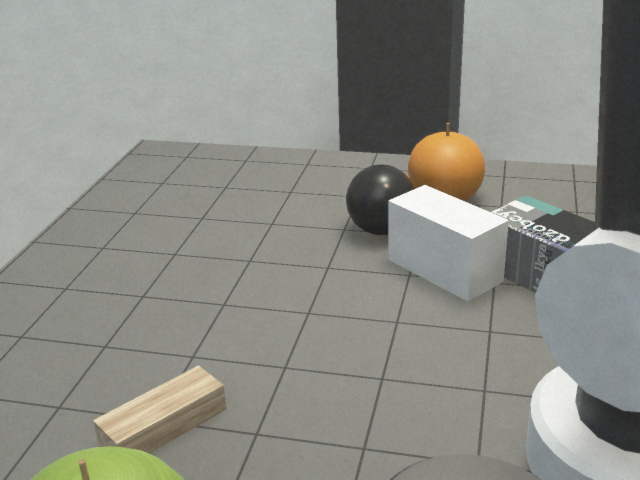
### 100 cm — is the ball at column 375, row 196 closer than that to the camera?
yes

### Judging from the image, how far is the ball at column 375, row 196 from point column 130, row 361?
about 20.9 cm

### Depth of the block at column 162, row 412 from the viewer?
about 43.2 cm

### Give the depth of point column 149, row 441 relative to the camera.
about 42.8 cm

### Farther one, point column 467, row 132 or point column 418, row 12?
point column 467, row 132

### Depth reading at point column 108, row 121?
about 285.2 cm

